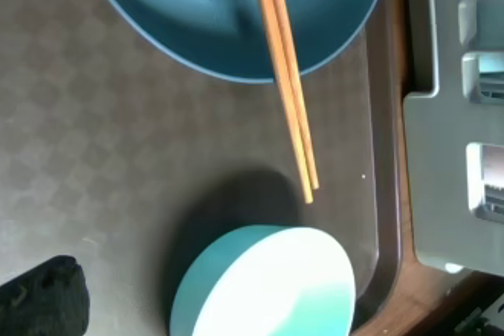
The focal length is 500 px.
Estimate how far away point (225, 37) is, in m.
0.287
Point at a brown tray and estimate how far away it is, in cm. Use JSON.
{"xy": [71, 148], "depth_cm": 24.3}
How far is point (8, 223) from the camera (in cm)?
22.8
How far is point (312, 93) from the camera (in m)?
0.346
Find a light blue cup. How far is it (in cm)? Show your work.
Position in the image: (264, 300)
Edges: (174, 302), (353, 302)
Apparent span = 353 - 174 = 179 px
Physical span ≈ 11.4 cm
Distance = focal length · physical span / apparent span = 500 · 11.4 / 179 = 31.8 cm
